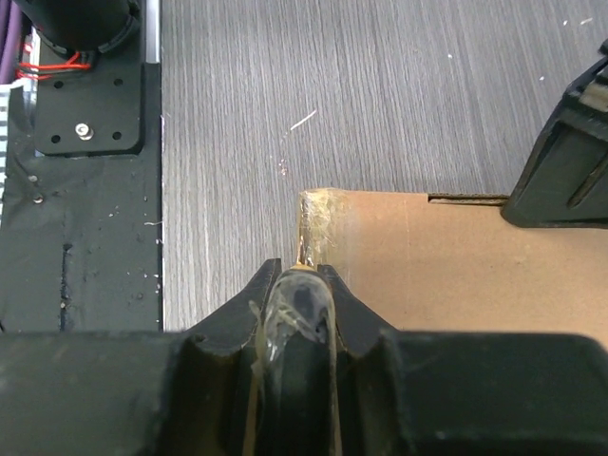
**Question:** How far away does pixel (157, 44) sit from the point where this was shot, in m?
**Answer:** Judging by eye, pixel (157, 44) is 0.274 m from the camera.

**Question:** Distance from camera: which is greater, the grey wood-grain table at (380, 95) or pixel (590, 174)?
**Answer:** Between the grey wood-grain table at (380, 95) and pixel (590, 174), the object deeper in the scene is the grey wood-grain table at (380, 95).

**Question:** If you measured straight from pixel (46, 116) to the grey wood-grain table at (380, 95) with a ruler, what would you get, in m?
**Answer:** The straight-line distance between pixel (46, 116) and the grey wood-grain table at (380, 95) is 0.234 m.

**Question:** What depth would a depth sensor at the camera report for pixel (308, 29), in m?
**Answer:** In camera coordinates, pixel (308, 29) has a depth of 0.281 m.

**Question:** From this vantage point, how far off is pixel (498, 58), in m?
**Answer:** Along the camera's viewing axis, pixel (498, 58) is 0.284 m out.

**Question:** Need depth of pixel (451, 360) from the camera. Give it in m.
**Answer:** The z-distance from the camera to pixel (451, 360) is 0.033 m.

